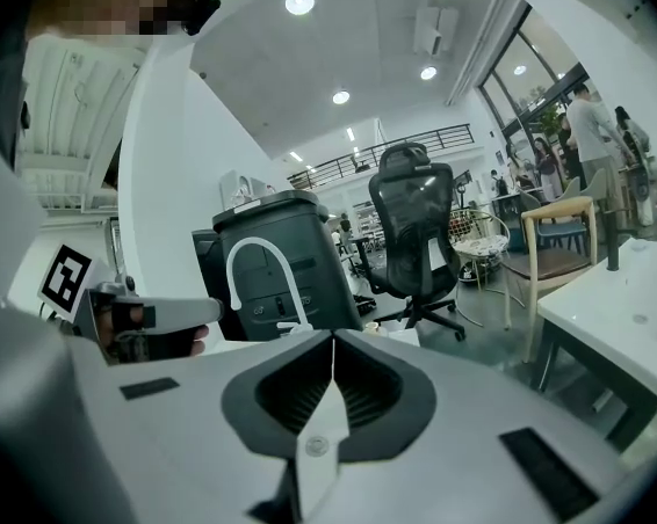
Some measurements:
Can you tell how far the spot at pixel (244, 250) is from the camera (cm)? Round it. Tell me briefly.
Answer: Estimated at 77cm.
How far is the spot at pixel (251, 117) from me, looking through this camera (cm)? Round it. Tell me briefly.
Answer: I'd say 405cm.
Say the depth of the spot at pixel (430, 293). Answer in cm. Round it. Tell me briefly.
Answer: Maybe 81cm.
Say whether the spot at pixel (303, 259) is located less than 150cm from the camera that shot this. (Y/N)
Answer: Y
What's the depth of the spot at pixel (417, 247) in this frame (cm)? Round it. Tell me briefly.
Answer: That's 84cm.
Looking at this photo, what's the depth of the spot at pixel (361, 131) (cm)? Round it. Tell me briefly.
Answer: Depth: 485cm.
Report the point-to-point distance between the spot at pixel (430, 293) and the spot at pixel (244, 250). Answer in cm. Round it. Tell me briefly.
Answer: About 93cm, straight-line.
